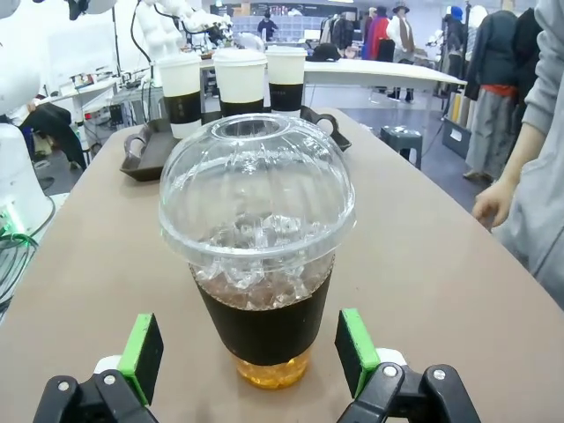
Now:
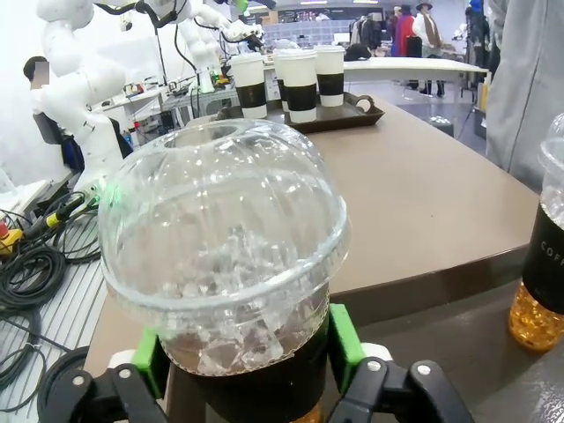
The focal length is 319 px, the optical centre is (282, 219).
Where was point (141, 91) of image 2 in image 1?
[91, 82]
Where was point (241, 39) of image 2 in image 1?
[202, 30]
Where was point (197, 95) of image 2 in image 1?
[149, 89]
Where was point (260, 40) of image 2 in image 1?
[223, 32]
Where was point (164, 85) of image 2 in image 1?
[117, 75]
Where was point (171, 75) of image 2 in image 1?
[126, 65]
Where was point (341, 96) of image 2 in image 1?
[298, 112]
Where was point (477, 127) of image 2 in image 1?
[445, 137]
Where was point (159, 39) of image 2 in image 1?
[116, 26]
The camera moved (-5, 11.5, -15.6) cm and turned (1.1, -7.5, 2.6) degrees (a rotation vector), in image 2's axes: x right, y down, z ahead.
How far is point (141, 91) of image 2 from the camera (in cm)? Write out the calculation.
Match in image 1: (91, 82)
Lens distortion: too large to triangulate
Estimated depth: about 215.5 cm
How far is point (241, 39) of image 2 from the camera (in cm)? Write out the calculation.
Match in image 1: (202, 30)
Lens distortion: too large to triangulate
Estimated depth: about 220.2 cm
